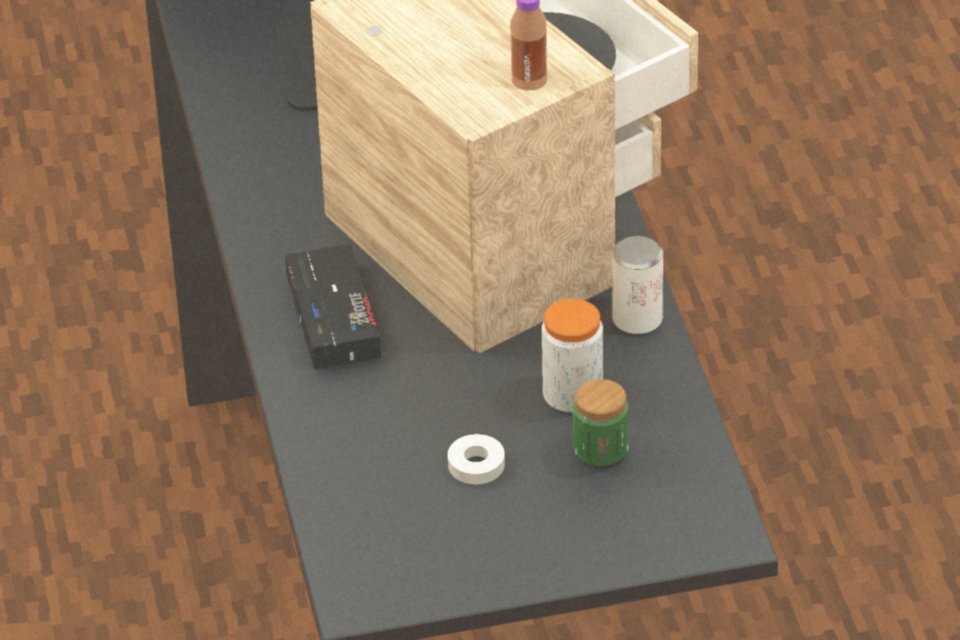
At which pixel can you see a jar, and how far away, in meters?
[600, 422], 4.670 meters

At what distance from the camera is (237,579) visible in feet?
19.139

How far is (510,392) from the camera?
483.2cm

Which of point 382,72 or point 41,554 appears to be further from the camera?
point 41,554

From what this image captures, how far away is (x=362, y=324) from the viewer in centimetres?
488.0

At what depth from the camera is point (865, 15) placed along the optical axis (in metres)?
6.887

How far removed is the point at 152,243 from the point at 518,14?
190.8 cm

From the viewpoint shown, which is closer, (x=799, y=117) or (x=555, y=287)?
(x=555, y=287)

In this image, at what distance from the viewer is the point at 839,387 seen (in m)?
6.131

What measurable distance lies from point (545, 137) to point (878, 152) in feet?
6.425

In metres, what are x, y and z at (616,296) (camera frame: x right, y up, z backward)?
(0.180, 0.031, -4.882)

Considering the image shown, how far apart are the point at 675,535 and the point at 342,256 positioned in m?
0.661

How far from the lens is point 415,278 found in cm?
495.1

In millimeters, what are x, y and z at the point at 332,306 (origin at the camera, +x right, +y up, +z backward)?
(-196, 18, -4908)

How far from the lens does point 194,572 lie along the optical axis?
19.184 feet

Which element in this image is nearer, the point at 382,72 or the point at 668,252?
the point at 382,72

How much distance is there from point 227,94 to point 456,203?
2.220ft

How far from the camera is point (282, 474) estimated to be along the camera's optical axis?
186.12 inches
